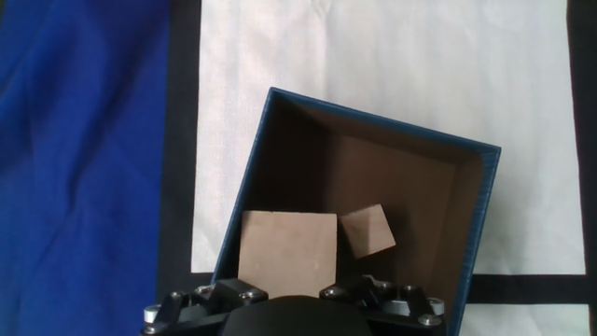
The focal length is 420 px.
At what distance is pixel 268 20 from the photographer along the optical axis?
1.130 feet

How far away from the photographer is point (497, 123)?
33.1cm

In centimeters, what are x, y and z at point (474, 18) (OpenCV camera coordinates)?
(14.0, -11.8, 34.2)

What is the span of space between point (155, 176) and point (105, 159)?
41 mm

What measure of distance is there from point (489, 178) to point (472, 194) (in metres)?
0.02

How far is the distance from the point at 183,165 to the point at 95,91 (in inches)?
3.54

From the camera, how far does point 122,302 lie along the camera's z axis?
319 millimetres

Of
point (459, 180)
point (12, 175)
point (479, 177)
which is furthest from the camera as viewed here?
point (12, 175)

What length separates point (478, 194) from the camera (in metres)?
0.26

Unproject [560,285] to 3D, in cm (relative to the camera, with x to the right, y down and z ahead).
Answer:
(19.3, 9.0, 31.5)

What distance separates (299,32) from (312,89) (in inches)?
1.91

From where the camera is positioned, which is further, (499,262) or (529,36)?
(529,36)

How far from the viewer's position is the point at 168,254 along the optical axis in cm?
32.3

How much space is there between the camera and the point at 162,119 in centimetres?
33.5

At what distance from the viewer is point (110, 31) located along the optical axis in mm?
335

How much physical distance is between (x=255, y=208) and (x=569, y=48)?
28.0cm

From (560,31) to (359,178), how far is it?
201 millimetres

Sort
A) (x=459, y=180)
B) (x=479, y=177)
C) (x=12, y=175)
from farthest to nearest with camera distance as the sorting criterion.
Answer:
(x=12, y=175)
(x=459, y=180)
(x=479, y=177)

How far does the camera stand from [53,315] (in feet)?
1.04

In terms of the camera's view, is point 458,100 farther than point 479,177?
Yes

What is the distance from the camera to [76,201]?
12.90 inches

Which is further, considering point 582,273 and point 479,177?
point 582,273

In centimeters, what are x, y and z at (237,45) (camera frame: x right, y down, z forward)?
(-5.2, -9.6, 34.2)
